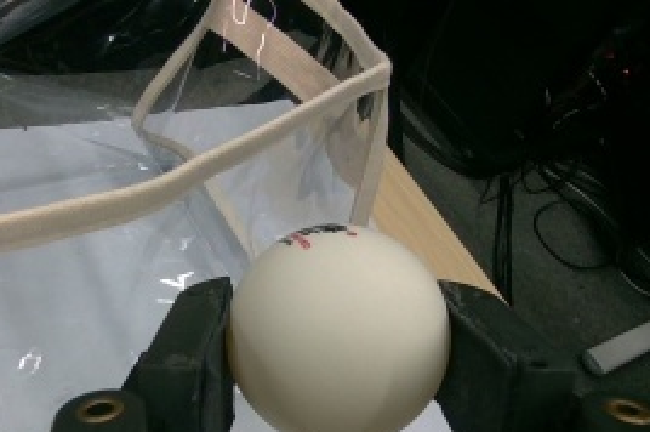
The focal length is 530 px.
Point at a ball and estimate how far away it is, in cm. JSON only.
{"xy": [335, 336], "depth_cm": 8.1}
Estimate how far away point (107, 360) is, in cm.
32.8
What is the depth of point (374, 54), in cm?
23.3
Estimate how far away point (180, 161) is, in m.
0.425
